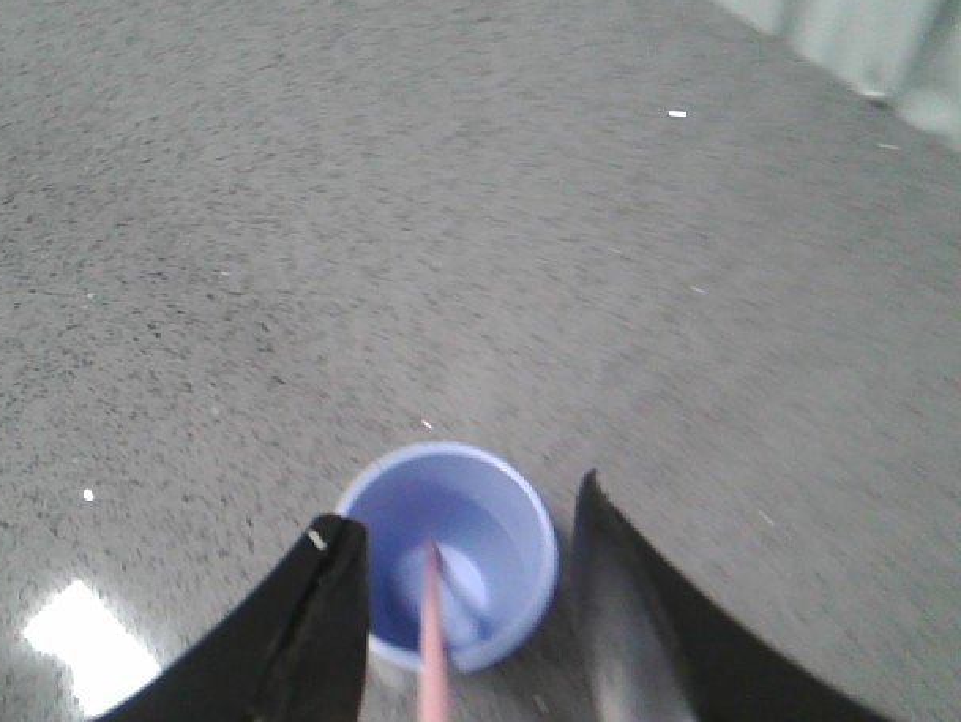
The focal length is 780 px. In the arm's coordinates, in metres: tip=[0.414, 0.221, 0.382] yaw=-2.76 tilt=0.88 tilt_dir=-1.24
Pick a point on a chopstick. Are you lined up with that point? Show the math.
Chopstick: pixel (433, 640)
Going straight down, the gripper lands at: (448, 669)
Gap right in the image: about -0.003 m
Gap up in the image: about 0.011 m
Image right, in the arm's axes = (cos(yaw), sin(yaw)) = (cos(-2.76), sin(-2.76)) = (-0.928, -0.372)
Image up, in the arm's axes = (-sin(yaw), cos(yaw)) = (0.372, -0.928)
Move = gap right * image right + gap up * image up = -0.003 * (-0.928, -0.372) + 0.011 * (0.372, -0.928) = (0.007, -0.009) m
Target = tip + move = (0.414, 0.221) + (0.007, -0.009) = (0.421, 0.212) m
Length of the move = sqrt(0.007^2 + (-0.009)^2) = 0.011 m
Lined up (within 0.02 m)? 0.011 < 0.02, so yes
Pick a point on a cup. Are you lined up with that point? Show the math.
Cup: pixel (508, 495)
Going straight down, the gripper lands at: (448, 669)
Gap right in the image: about 0.025 m
Gap up in the image: about 0.068 m
Image right, in the arm's axes = (cos(yaw), sin(yaw)) = (cos(-2.76), sin(-2.76)) = (-0.928, -0.372)
Image up, in the arm's axes = (-sin(yaw), cos(yaw)) = (0.372, -0.928)
Move = gap right * image right + gap up * image up = 0.025 * (-0.928, -0.372) + 0.068 * (0.372, -0.928) = (0.002, -0.072) m
Target = tip + move = (0.414, 0.221) + (0.002, -0.072) = (0.416, 0.149) m
Length of the move = sqrt(0.002^2 + (-0.072)^2) = 0.072 m
Lined up (within 0.02 m)? 0.072 >= 0.02, so no
